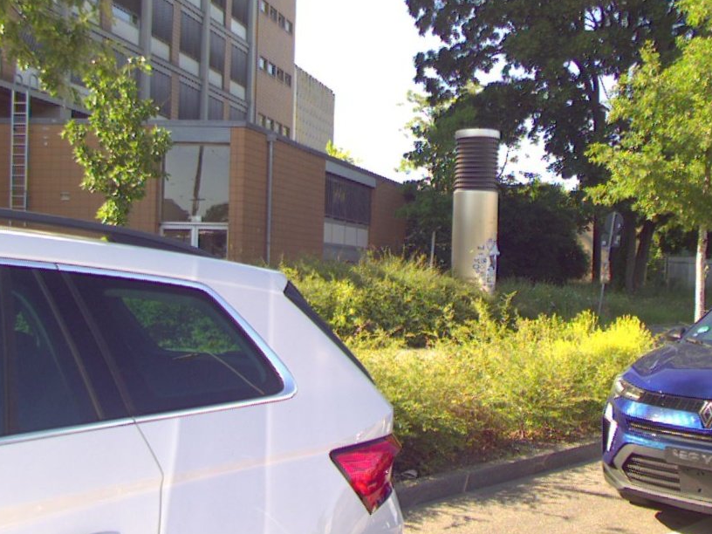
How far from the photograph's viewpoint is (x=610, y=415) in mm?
5816

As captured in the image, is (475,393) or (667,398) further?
(475,393)

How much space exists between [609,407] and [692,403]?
0.69 metres

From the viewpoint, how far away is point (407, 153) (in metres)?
23.0

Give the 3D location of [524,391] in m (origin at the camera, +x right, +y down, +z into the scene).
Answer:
(1.51, 1.09, 7.96)

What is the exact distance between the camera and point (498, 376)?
25.9ft

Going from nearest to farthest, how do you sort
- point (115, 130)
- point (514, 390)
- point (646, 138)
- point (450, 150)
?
point (514, 390), point (646, 138), point (115, 130), point (450, 150)

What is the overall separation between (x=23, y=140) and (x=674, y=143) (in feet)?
59.4

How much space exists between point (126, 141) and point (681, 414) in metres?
14.1

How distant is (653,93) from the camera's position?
11495 mm

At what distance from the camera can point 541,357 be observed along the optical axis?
30.2 feet

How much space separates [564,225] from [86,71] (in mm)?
40018

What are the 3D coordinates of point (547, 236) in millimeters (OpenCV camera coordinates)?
(9081, -1370, 42404)

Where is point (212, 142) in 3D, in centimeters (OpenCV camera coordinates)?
(-395, -327, 2353)

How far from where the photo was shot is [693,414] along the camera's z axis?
517 cm

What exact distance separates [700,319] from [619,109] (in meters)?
5.72

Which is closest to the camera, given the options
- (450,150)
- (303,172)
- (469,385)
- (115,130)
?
(469,385)

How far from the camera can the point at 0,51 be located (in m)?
4.54

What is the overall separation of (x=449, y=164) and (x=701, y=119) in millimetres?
12648

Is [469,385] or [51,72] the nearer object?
[51,72]

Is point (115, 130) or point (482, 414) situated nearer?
point (482, 414)

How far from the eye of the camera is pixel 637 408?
546 cm

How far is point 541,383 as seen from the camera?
790 cm
